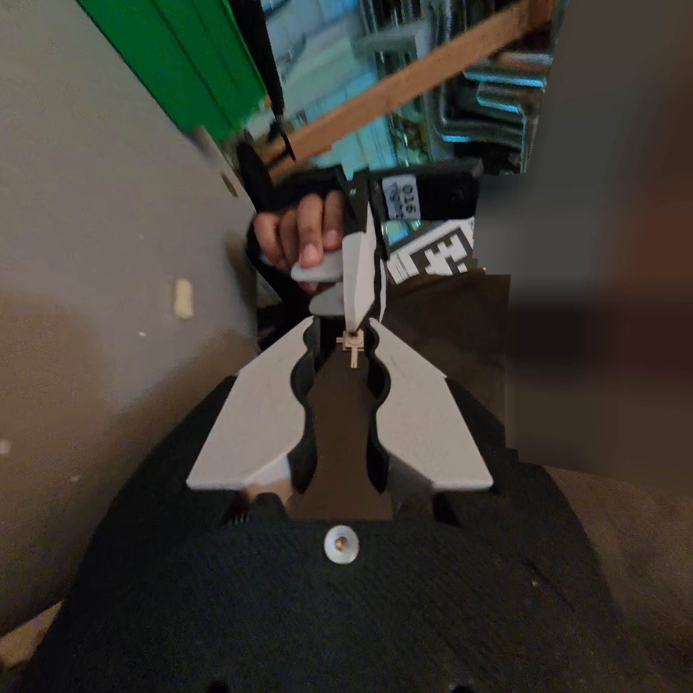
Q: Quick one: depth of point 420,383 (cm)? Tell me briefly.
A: In this image, the depth of point 420,383 is roughly 9.2 centimetres.
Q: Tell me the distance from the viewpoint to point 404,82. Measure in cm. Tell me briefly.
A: In camera coordinates, point 404,82 has a depth of 219.7 centimetres.
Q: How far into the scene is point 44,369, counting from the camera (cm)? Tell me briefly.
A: Looking through the camera, point 44,369 is about 9.8 centimetres away.
